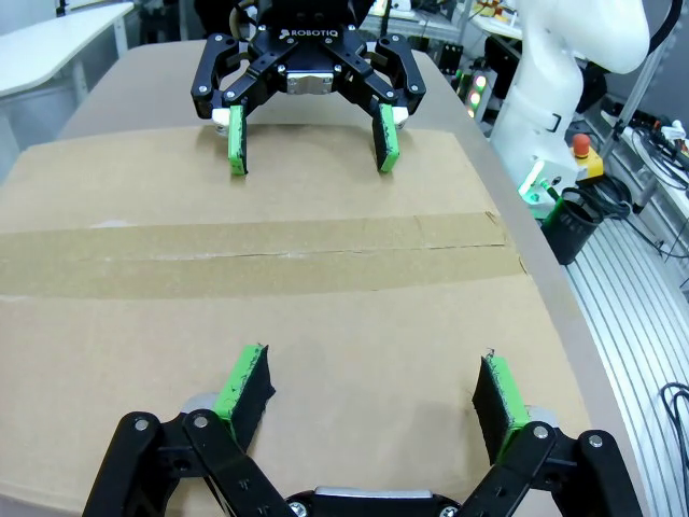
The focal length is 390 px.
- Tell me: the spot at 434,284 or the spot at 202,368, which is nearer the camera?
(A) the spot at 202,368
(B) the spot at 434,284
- (A)
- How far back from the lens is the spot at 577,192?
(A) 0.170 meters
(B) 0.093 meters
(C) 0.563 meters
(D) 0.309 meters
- (C)
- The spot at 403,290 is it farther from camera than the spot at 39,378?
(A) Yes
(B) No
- (A)
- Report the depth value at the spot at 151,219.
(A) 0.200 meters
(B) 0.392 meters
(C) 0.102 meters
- (A)
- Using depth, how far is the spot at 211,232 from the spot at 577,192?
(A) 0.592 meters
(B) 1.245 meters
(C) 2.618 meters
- (A)
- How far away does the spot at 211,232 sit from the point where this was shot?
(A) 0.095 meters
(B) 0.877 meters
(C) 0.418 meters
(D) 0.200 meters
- (D)
